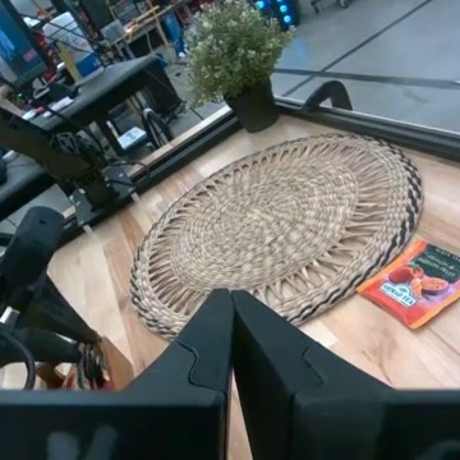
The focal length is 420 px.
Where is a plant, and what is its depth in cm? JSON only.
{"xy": [230, 47], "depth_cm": 63.9}
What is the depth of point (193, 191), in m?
0.687
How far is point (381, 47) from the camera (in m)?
3.371
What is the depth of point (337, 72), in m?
3.418
